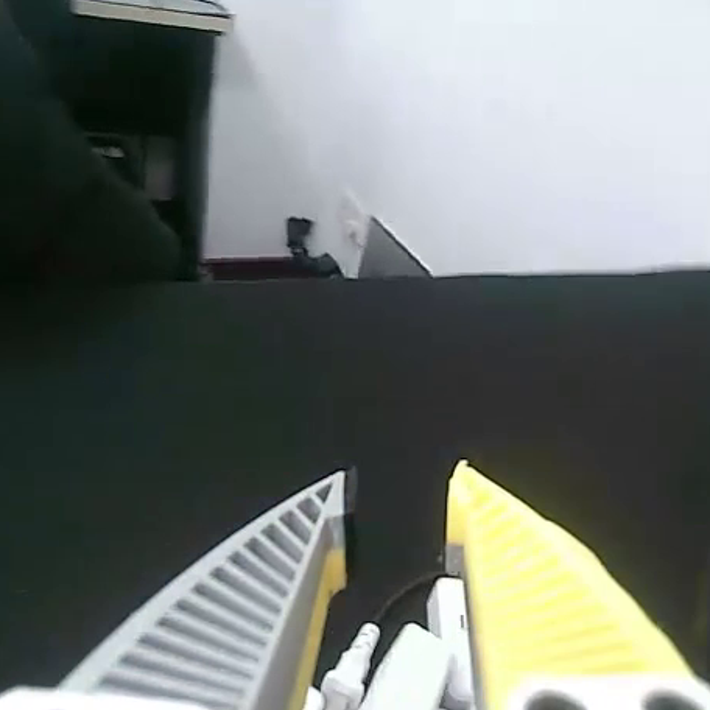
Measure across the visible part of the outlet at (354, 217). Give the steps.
Real size ≈ 10.2 cm
Opposite edges: (354, 193), (354, 245)
Size in the image = 245 - 193 = 52 px
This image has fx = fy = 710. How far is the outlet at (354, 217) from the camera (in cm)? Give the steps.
Depth = focal length × real size / size in the image = 710 × 10.2 / 52 = 139.3 cm
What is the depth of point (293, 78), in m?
1.48
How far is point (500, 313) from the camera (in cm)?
55.0
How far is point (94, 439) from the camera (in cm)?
35.9
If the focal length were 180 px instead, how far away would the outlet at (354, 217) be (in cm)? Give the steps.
Depth = focal length × real size / size in the image = 180 × 10.2 / 52 = 35.3 cm
